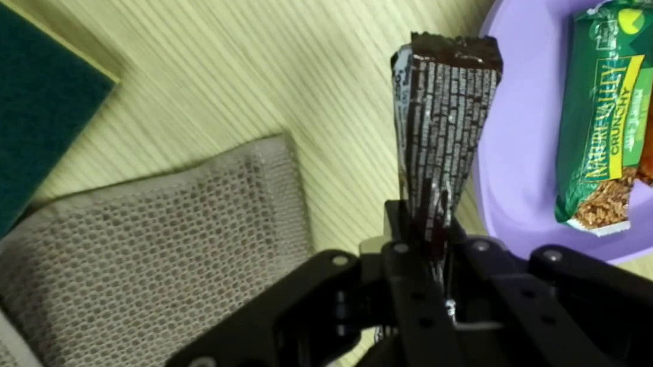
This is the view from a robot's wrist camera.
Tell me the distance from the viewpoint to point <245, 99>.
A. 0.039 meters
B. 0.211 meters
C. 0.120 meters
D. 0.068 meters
B
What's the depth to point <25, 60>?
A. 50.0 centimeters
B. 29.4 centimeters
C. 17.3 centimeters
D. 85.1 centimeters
C
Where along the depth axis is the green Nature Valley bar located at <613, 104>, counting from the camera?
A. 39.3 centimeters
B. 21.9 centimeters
B
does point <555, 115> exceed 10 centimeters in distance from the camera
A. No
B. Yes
B
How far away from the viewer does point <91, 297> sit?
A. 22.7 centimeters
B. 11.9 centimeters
A
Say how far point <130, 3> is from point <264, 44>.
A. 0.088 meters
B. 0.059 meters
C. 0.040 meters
B
